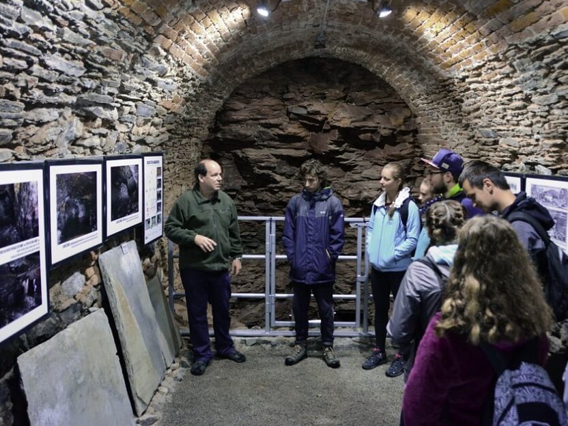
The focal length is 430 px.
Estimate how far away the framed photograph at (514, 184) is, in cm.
416.8
